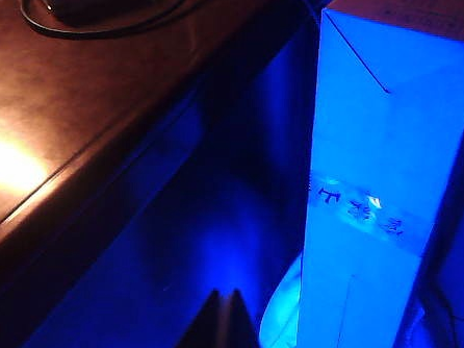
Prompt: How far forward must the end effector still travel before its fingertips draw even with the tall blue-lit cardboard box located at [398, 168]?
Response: It's 0.242 m.

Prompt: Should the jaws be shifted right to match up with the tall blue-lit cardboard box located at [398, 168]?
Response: yes

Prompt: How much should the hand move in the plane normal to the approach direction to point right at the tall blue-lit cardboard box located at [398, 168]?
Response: It's 0.108 m right and 0.154 m down in the gripper's frame.

